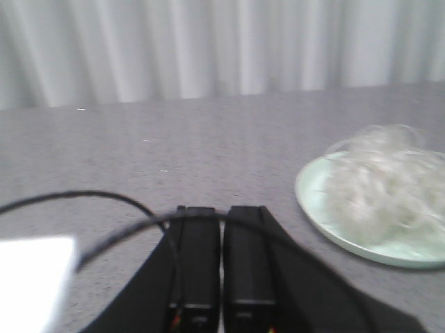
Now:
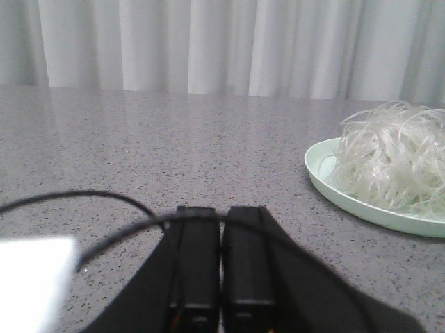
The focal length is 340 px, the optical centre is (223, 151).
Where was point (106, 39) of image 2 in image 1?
[95, 53]
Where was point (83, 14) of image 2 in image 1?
[69, 31]
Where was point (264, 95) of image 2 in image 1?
[256, 92]
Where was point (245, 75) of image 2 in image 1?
[236, 73]
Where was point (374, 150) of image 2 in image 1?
[356, 189]
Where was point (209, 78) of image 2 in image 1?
[201, 80]
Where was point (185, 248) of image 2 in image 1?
on the gripper
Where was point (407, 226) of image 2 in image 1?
[387, 259]
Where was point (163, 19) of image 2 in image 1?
[148, 27]
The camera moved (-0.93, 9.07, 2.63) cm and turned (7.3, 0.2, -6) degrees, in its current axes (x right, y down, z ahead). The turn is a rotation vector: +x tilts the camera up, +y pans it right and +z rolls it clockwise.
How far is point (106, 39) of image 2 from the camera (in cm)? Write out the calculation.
Same point in image 1: (95, 53)
Lens distortion: small
Without the rotation = (95, 53) rotated by (-7.3, -0.2, 6) degrees = (106, 86)
Shift in y = 86 − 39 = 47 px
Pixels from centre = 86 − 151 = -65 px
Depth = (focal length × move down − pixels from centre × move ahead) / shift = (340 × 9.07 − (-65) × 2.63) / 47 = (3083.8 − (-170.95)) / 47 = 3254.75 / 47 = 69.2 cm
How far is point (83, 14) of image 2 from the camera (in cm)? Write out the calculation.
Same point in image 1: (69, 31)
Lens distortion: small
Without the rotation = (69, 31) rotated by (-7.3, -0.2, 6) degrees = (84, 63)
Shift in y = 63 − 14 = 49 px
Pixels from centre = 63 − 151 = -88 px
Depth = (focal length × move down − pixels from centre × move ahead) / shift = (340 × 9.07 − (-88) × 2.63) / 49 = (3083.8 − (-231.44)) / 49 = 3315.24 / 49 = 67.7 cm
